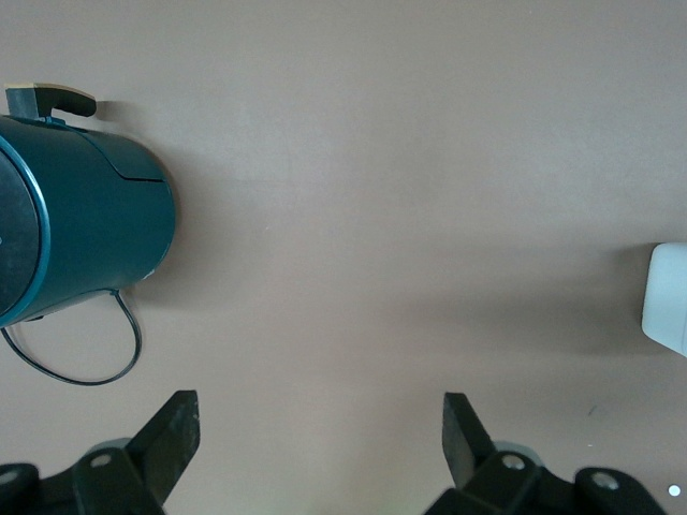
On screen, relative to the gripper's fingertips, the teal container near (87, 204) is higher.
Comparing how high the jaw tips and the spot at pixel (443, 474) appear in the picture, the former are higher.
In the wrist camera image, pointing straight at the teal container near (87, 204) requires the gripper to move up.
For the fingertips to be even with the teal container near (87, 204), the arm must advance 28.0 cm.
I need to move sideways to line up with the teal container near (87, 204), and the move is 26.4 cm to the left.
